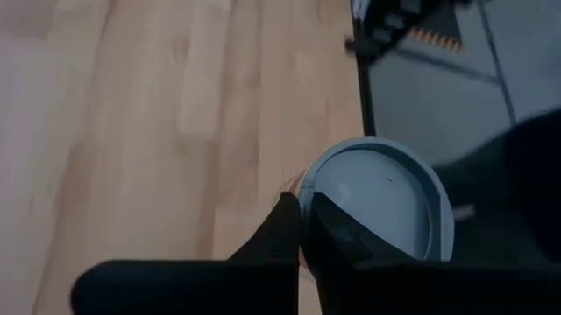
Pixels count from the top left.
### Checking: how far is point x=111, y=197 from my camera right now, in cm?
27.1cm

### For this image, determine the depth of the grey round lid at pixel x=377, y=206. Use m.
0.116m

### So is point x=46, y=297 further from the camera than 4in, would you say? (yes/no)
yes

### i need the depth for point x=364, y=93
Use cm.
42.3cm

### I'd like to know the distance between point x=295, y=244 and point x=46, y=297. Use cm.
27.6cm

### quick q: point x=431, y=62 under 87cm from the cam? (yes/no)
no

